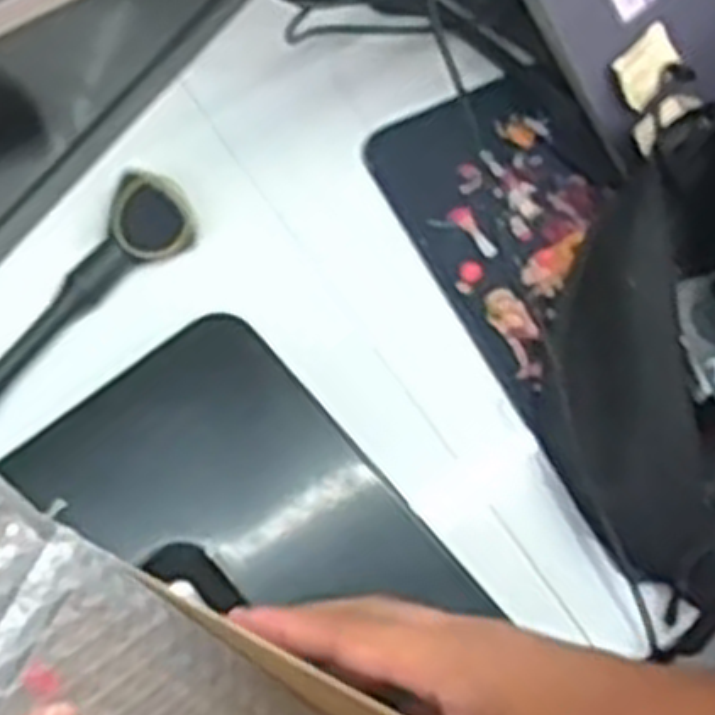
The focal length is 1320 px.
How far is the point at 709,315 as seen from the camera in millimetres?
691

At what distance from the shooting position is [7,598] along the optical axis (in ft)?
1.43

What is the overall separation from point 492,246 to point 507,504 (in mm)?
149

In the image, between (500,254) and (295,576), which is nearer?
(295,576)

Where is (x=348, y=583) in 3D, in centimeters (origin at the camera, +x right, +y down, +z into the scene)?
(-0.4, 9.9, 57.9)

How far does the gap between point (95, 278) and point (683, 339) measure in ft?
1.03

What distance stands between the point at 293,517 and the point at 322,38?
329mm

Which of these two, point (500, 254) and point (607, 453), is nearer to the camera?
point (607, 453)

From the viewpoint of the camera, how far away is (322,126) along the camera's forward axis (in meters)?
0.77

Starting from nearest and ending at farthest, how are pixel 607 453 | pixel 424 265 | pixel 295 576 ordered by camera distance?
pixel 295 576 < pixel 607 453 < pixel 424 265

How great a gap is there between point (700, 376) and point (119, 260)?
0.31m

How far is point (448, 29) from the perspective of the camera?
2.619 ft

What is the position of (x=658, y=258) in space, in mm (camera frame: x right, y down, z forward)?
(155, -51, 684)

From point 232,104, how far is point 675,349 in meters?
0.29

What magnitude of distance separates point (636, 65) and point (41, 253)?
1.125 feet

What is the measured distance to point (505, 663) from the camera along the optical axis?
17.75 inches

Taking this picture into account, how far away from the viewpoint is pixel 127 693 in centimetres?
46.1

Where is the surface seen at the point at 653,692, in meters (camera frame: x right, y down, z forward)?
(0.096, 0.109, 0.433)

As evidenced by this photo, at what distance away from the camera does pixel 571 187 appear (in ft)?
2.51

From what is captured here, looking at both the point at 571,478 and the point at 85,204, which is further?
the point at 85,204

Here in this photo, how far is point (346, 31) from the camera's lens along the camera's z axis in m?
0.79

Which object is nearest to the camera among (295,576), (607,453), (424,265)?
(295,576)

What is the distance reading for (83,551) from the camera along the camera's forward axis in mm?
454
